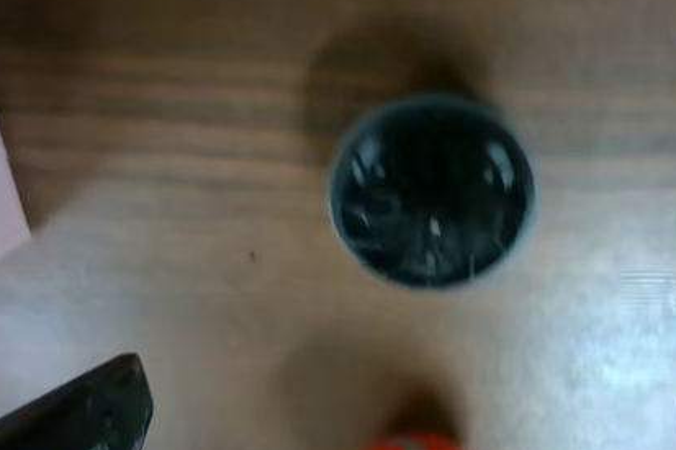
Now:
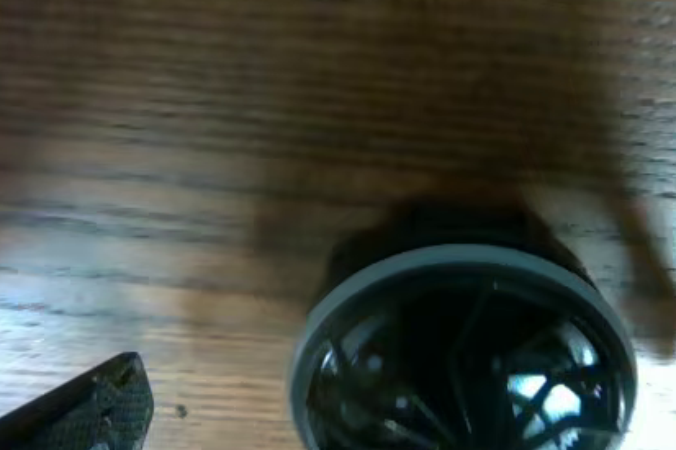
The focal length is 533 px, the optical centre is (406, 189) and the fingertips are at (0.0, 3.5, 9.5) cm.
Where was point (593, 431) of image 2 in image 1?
[511, 207]
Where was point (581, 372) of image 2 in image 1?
[499, 171]
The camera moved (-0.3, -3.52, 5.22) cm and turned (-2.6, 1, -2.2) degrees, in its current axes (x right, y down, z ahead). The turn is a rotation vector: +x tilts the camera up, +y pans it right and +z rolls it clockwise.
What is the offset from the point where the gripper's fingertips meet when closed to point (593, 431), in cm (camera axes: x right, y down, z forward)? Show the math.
In image 1: (511, 207)
Lens distortion: small
Without the rotation = (511, 207) rotated by (2.6, -1, 2.2) degrees = (501, 187)
Parallax in y = 187 − 431 = -244 px
Pixels from centre = 187 − 189 = -2 px
Depth = (focal length × move down − pixels from centre × move ahead) ÷ parallax = (533 × (-3.52) − (-2) × 5.22) ÷ (-244) = (-1876.16 − (-10.44)) ÷ (-244) = -1865.72 ÷ (-244) = 7.6 cm
Right of the camera = (x − centre x) × depth ÷ focal length = (593 − 406) × 7.6 ÷ 533 = 2.7 cm
Down from the camera = (y − centre y) × depth ÷ focal length = (431 − 189) × 7.6 ÷ 533 = 3.5 cm
Offset = (right, down, depth) − fingertips = (2.7, 3.5, 7.6) − (0.0, 3.5, 9.5) = (2.7, 0.0, -1.9) cm
Would closing now pinch that exact spot? maybe
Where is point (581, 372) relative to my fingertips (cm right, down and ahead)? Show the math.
In image 1: (499, 171)
Lens distortion: small
Without the rotation = (499, 171) rotated by (2.6, -1, 2.2) degrees = (491, 150)
Parallax in y = 150 − 372 = -222 px
Pixels from centre = 150 − 189 = -39 px
Depth = (focal length × move down − pixels from centre × move ahead) ÷ parallax = (533 × (-3.52) − (-39) × 5.22) ÷ (-222) = (-1876.16 − (-203.58)) ÷ (-222) = -1672.58 ÷ (-222) = 7.5 cm
Right of the camera = (x − centre x) × depth ÷ focal length = (581 − 406) × 7.5 ÷ 533 = 2.5 cm
Down from the camera = (y − centre y) × depth ÷ focal length = (372 − 189) × 7.5 ÷ 533 = 2.6 cm
Offset = (right, down, depth) − fingertips = (2.5, 2.6, 7.5) − (0.0, 3.5, 9.5) = (2.5, -0.9, -2.0) cm
Would closing now pinch that exact spot? maybe
